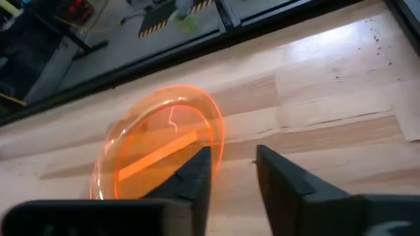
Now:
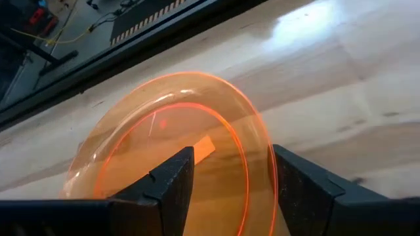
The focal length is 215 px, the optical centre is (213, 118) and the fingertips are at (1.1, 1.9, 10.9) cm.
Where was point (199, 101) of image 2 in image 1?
[191, 105]
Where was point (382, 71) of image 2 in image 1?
[289, 102]
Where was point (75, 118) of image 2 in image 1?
[107, 107]
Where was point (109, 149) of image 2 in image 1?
[133, 129]
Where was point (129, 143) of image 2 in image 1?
[147, 127]
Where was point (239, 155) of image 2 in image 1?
[210, 141]
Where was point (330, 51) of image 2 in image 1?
[268, 85]
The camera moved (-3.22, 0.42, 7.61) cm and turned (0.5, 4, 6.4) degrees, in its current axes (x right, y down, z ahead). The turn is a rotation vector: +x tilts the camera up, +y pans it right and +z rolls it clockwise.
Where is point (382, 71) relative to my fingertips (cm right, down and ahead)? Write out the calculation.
Same point in image 1: (289, 102)
Lens distortion: small
Corrected for the turn = (289, 102) rotated by (-0.5, -4, -6.4) degrees = (270, 97)
Disparity in x = 270 − 382 = -112 px
Pixels from centre = 270 − 213 = 57 px
Depth = (focal length × move right − pixels from centre × move ahead) / disparity = (215 × (-3.22) − 57 × 7.61) / (-112) = (-692.3 − 433.77) / (-112) = -1126.07 / (-112) = 10.1 cm
Right of the camera = (x − centre x) × depth / focal length = (382 − 213) × 10.1 / 215 = 7.9 cm
Down from the camera = (y − centre y) × depth / focal length = (71 − 118) × 10.1 / 215 = -2.2 cm
From the fingertips = (right, down, depth) − fingertips = (7.9, -2.2, 10.1) − (1.1, 1.9, 10.9) = (6.8, -4.1, -0.8) cm
Between the fingers? no
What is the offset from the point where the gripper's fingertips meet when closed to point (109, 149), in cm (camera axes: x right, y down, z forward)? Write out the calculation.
Same point in image 1: (133, 129)
Lens distortion: small
Corrected for the turn = (133, 129) rotated by (-0.5, -4, -6.4) degrees = (117, 141)
Disparity in x = 117 − 109 = 8 px, too small to triangulate
Estimated depth ≈ 16.9 cm
Right of the camera = (x − centre x) × depth / focal length = (109 − 213) × 16.9 / 215 = -8.2 cm
Down from the camera = (y − centre y) × depth / focal length = (149 − 118) × 16.9 / 215 = 2.4 cm
From the fingertips = (right, down, depth) − fingertips = (-8.2, 2.4, 16.9) − (1.1, 1.9, 10.9) = (-9.3, 0.5, 6.0) cm
Between the fingers? no
